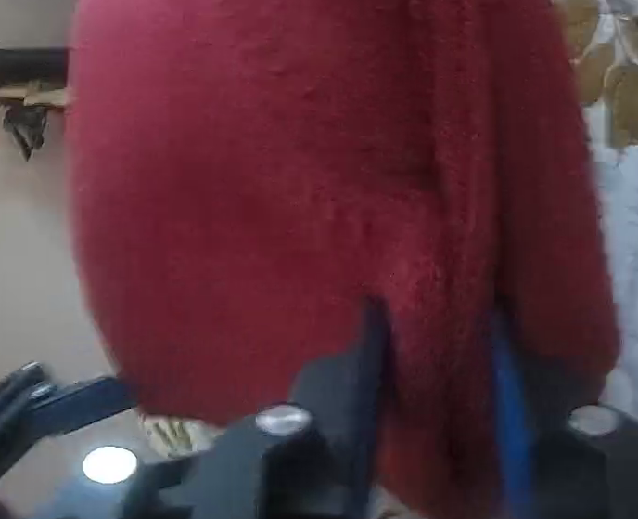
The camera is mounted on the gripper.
[request] Estimate depth: the surface at [542, 464].
[reply] 74 millimetres
[request] how far between the surface at [133, 514] and the surface at [574, 24]
[reply] 173 millimetres
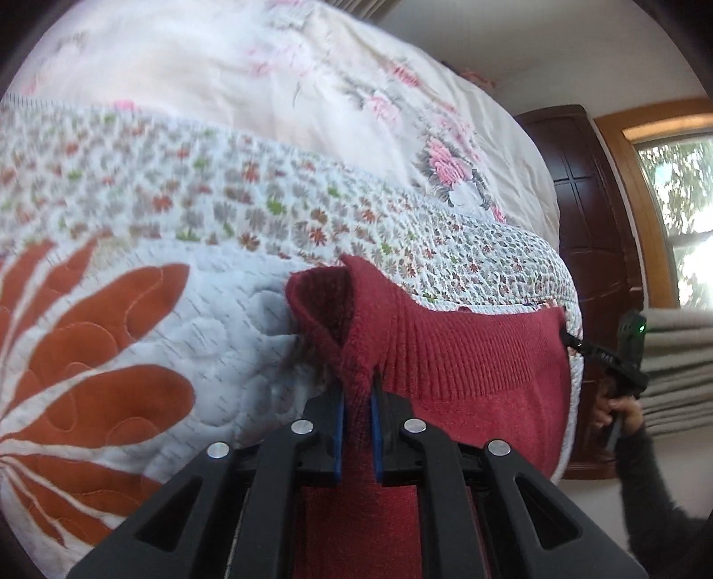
[request] Estimate depth: the surface at [532, 242].
[reply] 433 millimetres
[request] how far between the surface at [365, 410] and the surface at [490, 250]
[reply] 378 millimetres
